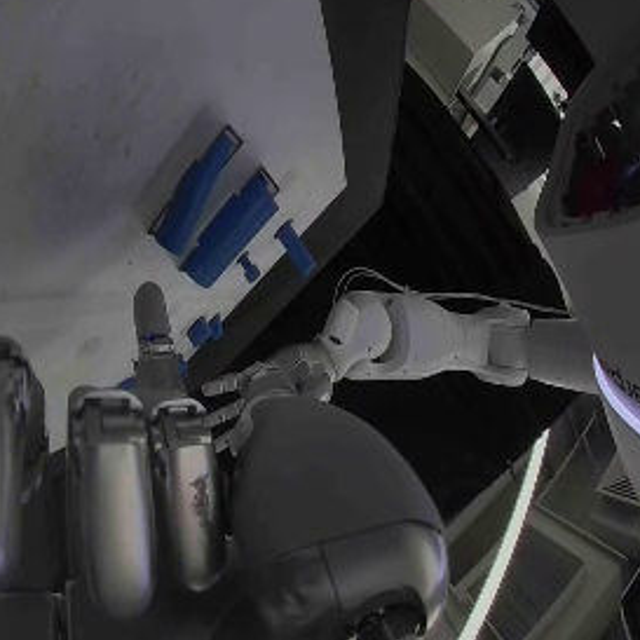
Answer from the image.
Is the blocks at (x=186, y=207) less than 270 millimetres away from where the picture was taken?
yes
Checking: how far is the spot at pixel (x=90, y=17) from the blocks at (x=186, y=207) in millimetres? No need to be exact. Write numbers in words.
eighty-one millimetres
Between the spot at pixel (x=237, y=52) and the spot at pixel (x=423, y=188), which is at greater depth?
the spot at pixel (x=423, y=188)
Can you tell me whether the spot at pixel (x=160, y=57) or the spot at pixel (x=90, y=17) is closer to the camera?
the spot at pixel (x=90, y=17)
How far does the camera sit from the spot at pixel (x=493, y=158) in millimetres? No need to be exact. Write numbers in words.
one thousand four hundred twenty-nine millimetres
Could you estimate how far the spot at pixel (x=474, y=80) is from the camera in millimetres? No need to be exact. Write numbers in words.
one thousand four hundred eleven millimetres
